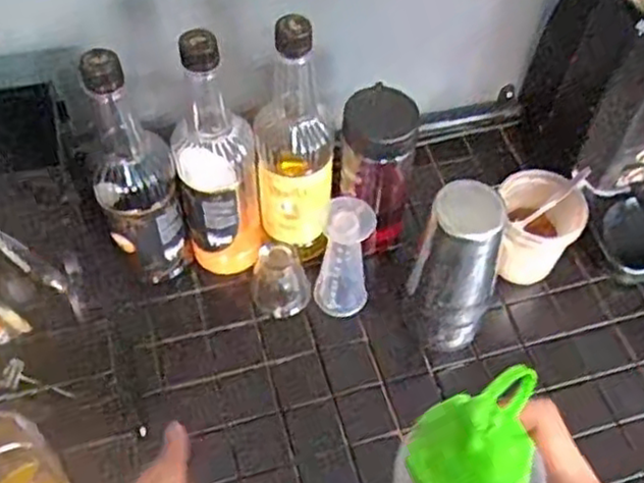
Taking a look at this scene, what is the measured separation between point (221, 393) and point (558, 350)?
34.7 centimetres

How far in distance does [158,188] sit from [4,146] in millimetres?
148

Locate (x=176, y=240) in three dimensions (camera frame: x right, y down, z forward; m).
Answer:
(-0.142, 0.000, 0.724)

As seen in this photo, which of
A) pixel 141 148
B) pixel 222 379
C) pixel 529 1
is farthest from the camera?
pixel 529 1

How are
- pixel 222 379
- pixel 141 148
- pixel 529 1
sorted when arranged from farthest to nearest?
pixel 529 1 → pixel 222 379 → pixel 141 148

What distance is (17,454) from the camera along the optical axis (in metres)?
0.617

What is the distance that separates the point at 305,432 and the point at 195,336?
0.493 ft

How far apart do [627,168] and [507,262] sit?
162mm

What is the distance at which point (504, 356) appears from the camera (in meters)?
0.749

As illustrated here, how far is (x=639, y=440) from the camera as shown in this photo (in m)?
0.687

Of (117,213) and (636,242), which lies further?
(636,242)

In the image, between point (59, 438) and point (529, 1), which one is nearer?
point (59, 438)

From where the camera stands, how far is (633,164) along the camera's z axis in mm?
752

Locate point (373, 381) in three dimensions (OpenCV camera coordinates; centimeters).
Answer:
(5.0, 13.7, 71.1)

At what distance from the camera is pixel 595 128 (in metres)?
0.749

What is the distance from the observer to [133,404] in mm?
689

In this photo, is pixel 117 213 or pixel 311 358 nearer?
pixel 117 213

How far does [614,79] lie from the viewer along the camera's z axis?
709mm

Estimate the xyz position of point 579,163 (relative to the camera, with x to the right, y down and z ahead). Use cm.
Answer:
(27.8, -8.4, 77.8)

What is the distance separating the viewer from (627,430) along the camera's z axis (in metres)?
0.693

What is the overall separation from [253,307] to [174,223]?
0.120m

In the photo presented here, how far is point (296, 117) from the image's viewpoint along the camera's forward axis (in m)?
0.660

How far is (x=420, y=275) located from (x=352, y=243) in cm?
7.0
